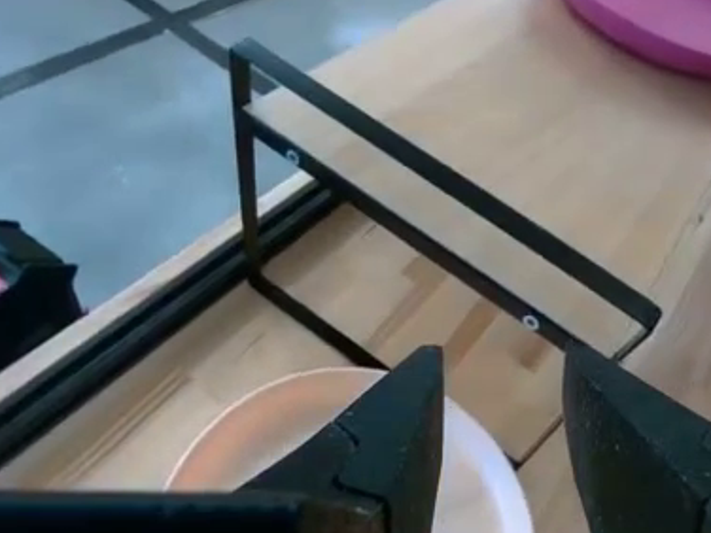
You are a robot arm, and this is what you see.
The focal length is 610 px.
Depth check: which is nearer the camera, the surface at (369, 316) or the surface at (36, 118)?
the surface at (369, 316)
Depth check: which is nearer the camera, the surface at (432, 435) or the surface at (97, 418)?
the surface at (432, 435)
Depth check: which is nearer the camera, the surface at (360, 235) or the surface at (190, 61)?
the surface at (360, 235)
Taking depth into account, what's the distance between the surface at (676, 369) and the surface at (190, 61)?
1.839 m
